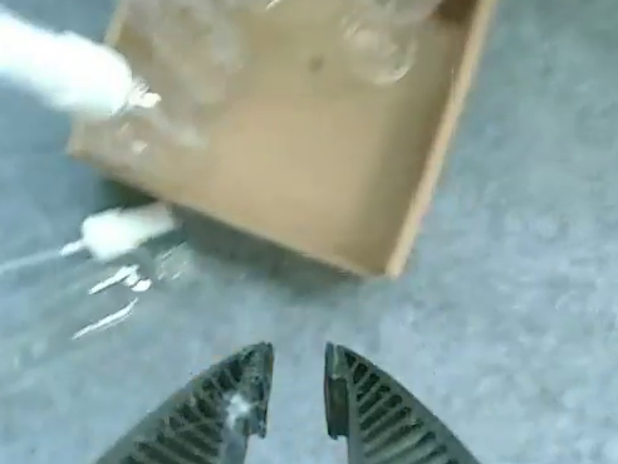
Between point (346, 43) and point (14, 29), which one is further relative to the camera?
point (346, 43)

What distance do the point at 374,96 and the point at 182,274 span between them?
133mm

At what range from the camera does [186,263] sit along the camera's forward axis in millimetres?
288

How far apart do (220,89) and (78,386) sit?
16.5 centimetres

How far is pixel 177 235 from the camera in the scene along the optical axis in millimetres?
289

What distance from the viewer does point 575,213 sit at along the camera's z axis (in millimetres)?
284

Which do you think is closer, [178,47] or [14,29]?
[14,29]

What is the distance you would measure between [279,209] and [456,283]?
9.7 centimetres

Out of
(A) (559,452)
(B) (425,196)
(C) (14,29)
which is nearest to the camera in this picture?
(C) (14,29)

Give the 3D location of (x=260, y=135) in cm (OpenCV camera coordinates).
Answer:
(-2.4, -4.9, 29.0)

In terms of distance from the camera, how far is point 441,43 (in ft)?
0.960

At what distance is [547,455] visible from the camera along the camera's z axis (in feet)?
0.908

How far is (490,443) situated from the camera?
27.8 cm

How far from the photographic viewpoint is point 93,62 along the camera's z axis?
174 millimetres

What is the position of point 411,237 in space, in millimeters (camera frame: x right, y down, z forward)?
(45, 2, 246)

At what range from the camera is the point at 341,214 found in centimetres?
28.6

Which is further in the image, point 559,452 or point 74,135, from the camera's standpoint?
point 559,452

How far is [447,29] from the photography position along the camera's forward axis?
0.962ft

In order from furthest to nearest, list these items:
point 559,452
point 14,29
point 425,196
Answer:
point 559,452, point 425,196, point 14,29

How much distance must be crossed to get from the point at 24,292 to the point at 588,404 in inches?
11.36

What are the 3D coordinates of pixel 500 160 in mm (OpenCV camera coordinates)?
(98, -36, 287)

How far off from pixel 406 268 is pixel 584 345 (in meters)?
0.097

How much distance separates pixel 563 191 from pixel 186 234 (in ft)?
0.631
